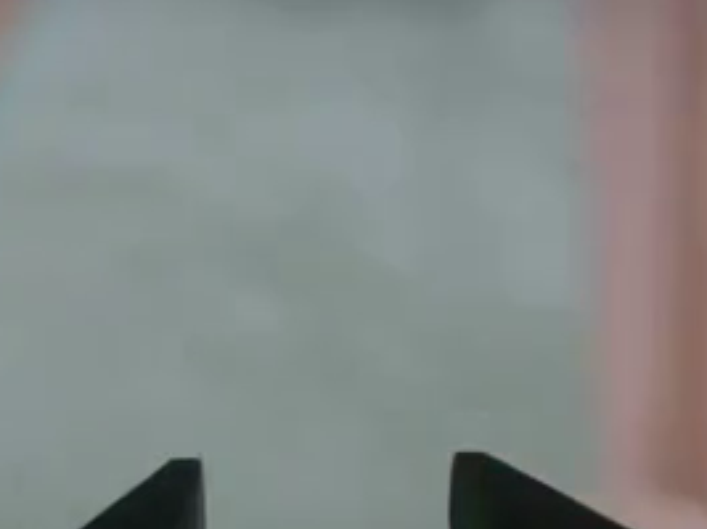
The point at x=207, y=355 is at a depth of 0.194 m.
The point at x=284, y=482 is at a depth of 0.172 m.
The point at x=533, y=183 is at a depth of 0.237 m.
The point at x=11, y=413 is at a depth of 0.181 m.
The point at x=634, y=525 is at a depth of 0.168 m.
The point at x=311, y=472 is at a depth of 0.174 m.
